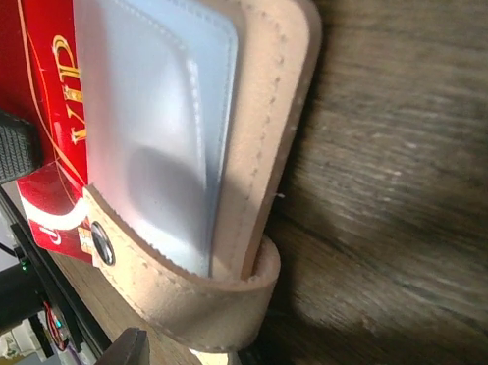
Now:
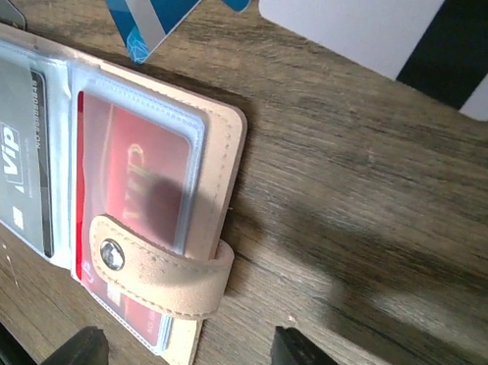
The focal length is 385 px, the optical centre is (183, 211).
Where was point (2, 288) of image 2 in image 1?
[68, 258]
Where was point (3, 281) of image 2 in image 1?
hidden
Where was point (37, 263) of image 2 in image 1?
hidden
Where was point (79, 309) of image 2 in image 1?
hidden
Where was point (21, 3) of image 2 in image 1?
out of view
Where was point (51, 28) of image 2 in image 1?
out of view
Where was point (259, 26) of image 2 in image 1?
out of view
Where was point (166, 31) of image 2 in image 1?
out of view
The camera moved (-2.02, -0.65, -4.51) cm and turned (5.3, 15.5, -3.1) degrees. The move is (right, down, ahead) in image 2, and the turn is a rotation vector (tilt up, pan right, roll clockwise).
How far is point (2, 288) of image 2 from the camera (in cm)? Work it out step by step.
Same point in image 1: (68, 258)
Lens distortion: small
Corrected for the turn = (68, 258) rotated by (-5.3, -15.5, 3.1) degrees = (-66, 293)
Disparity in x = -66 - 2 = -68 px
Pixels from centre = -66 - 183 = -249 px
Depth = (focal length * move right - pixels from centre * move ahead) / disparity = (385 * (-2.02) - (-249) * (-4.51)) / (-68) = (-777.7 - 1122.99) / (-68) = -1900.69 / (-68) = 28.0 cm
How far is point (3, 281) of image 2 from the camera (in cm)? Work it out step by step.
Same point in image 1: hidden, so can't triangulate
Depth: about 27.8 cm
